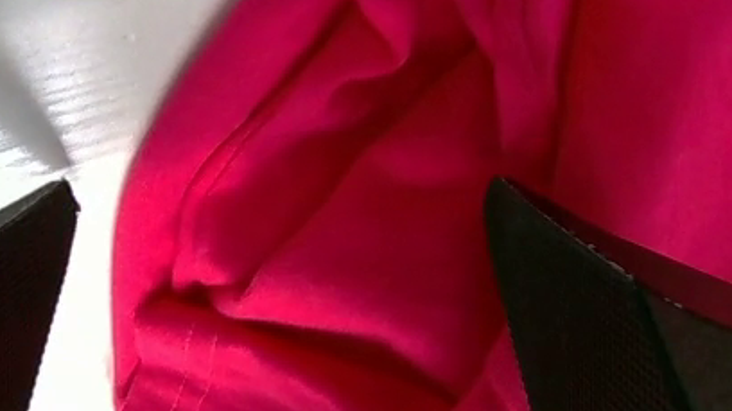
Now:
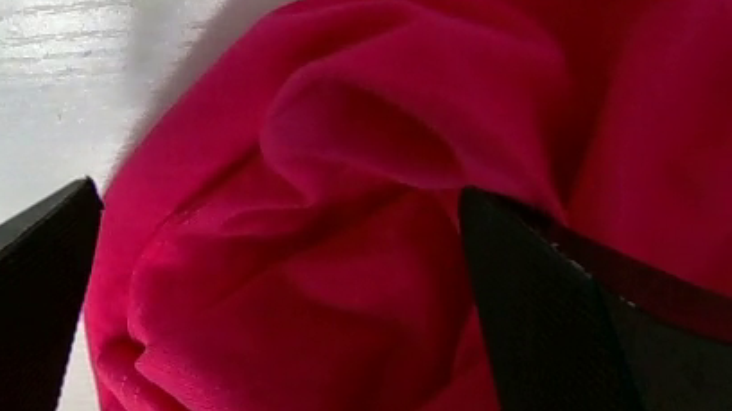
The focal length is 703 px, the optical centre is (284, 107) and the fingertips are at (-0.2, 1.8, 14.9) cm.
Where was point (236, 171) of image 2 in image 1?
[324, 42]
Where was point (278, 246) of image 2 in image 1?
[366, 127]
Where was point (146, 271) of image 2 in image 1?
[205, 203]
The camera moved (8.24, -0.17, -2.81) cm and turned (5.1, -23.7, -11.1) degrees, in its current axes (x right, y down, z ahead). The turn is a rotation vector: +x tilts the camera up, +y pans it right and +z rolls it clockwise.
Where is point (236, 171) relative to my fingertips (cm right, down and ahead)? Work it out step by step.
In image 1: (324, 42)
Lens distortion: small
Without the rotation = (324, 42) rotated by (-5.1, 23.7, 11.1) degrees = (646, 142)
Parallax in x = 646 - 236 = 410 px
Pixels from centre = 646 - 284 = 362 px
Depth = (focal length * move right - pixels from centre * move ahead) / parallax = (703 * 8.24 - 362 * (-2.81)) / 410 = (5792.72 - (-1017.22)) / 410 = 6809.94 / 410 = 16.6 cm
Right of the camera = (x - centre x) * depth / focal length = (236 - 284) * 16.6 / 703 = -1.1 cm
Down from the camera = (y - centre y) * depth / focal length = (171 - 107) * 16.6 / 703 = 1.5 cm
Offset = (right, down, depth) - fingertips = (-1.1, 1.5, 16.6) - (-0.2, 1.8, 14.9) = (-0.9, -0.3, 1.7) cm
Between the fingers? maybe
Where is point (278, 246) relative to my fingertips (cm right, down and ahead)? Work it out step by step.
In image 1: (366, 127)
Lens distortion: small
Without the rotation = (366, 127) rotated by (-5.1, 23.7, 11.1) degrees = (682, 248)
Parallax in x = 682 - 278 = 404 px
Pixels from centre = 682 - 284 = 398 px
Depth = (focal length * move right - pixels from centre * move ahead) / parallax = (703 * 8.24 - 398 * (-2.81)) / 404 = (5792.72 - (-1118.38)) / 404 = 6911.1 / 404 = 17.1 cm
Right of the camera = (x - centre x) * depth / focal length = (278 - 284) * 17.1 / 703 = -0.1 cm
Down from the camera = (y - centre y) * depth / focal length = (246 - 107) * 17.1 / 703 = 3.4 cm
Offset = (right, down, depth) - fingertips = (-0.1, 3.4, 17.1) - (-0.2, 1.8, 14.9) = (0.1, 1.6, 2.2) cm
Between the fingers? no
